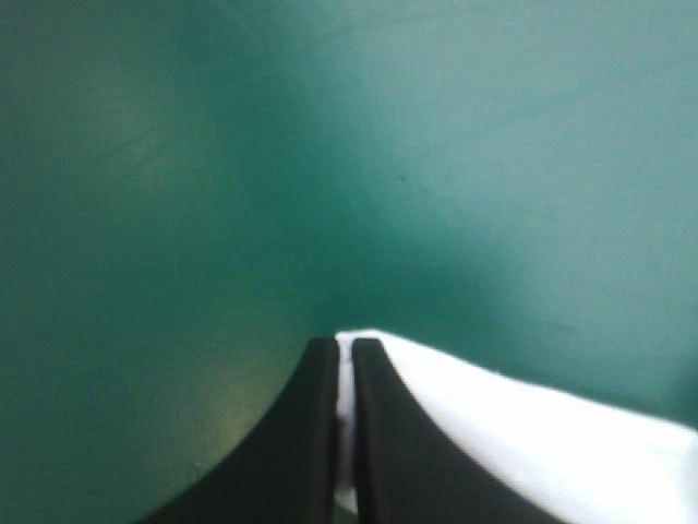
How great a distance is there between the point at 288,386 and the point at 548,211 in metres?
0.090

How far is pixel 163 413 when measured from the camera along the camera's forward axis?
0.549 feet

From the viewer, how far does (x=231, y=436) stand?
16.2cm

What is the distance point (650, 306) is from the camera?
140mm

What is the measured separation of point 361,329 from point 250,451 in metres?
0.083

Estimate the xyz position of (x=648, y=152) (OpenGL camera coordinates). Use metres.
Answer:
(0.079, 0.022, -0.142)

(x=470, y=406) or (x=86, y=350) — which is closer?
(x=470, y=406)

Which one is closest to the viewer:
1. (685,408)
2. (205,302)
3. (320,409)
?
(320,409)

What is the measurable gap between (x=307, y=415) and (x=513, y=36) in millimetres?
120

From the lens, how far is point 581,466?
13.3cm

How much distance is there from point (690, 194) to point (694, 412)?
0.180ft

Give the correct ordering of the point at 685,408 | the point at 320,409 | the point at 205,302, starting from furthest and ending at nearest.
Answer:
the point at 205,302 → the point at 685,408 → the point at 320,409

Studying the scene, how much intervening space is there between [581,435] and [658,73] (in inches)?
3.75

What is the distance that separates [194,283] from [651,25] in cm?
14.8

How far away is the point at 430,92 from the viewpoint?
0.511 feet

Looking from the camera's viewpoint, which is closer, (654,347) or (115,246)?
(654,347)

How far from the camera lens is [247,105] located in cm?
16.8

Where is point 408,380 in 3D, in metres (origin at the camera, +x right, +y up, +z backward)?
(0.017, -0.039, -0.145)

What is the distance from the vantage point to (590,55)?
147 millimetres

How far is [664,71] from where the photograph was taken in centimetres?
14.3

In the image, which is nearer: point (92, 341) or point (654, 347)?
point (654, 347)

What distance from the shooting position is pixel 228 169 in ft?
0.549

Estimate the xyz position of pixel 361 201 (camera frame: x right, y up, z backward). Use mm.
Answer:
(5, 10, -158)
